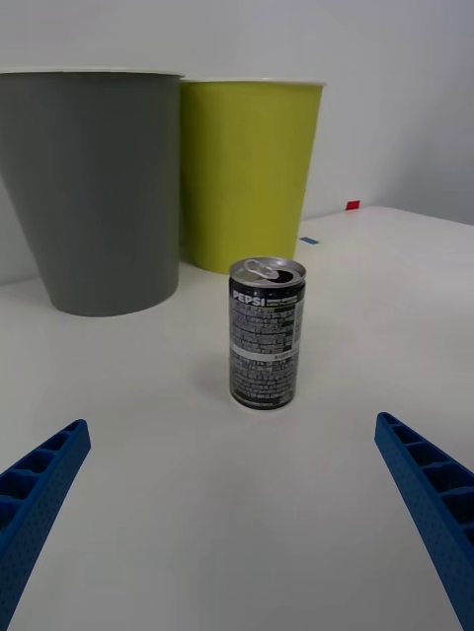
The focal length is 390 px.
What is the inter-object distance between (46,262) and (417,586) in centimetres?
40.2

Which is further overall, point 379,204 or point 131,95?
point 379,204

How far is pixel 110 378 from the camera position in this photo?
0.325 metres

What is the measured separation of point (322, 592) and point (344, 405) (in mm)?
136

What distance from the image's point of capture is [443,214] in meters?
1.087

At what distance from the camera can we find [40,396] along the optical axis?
0.305 meters

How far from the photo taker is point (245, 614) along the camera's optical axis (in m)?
0.172

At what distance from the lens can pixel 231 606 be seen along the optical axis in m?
0.174

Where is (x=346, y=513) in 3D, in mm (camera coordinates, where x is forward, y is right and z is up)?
(215, 62, -109)

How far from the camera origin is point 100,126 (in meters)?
0.323

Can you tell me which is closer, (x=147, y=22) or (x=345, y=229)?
(x=147, y=22)

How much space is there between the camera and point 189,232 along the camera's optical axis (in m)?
0.539

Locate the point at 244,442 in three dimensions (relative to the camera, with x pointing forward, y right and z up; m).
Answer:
(0.261, 0.006, -0.084)

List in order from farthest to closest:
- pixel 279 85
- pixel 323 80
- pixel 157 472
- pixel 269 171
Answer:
pixel 323 80
pixel 269 171
pixel 279 85
pixel 157 472

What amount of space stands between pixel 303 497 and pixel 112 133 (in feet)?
1.045

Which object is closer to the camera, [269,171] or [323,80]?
[269,171]

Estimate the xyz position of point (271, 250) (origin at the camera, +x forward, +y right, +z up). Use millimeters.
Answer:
(518, 47, 89)

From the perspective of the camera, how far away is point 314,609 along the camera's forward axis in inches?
6.82

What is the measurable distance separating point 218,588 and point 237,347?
5.52 inches

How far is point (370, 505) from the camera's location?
219 mm

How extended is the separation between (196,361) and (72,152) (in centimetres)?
20.9

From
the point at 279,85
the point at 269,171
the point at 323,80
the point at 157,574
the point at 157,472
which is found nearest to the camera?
the point at 157,574

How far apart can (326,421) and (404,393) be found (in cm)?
7.5
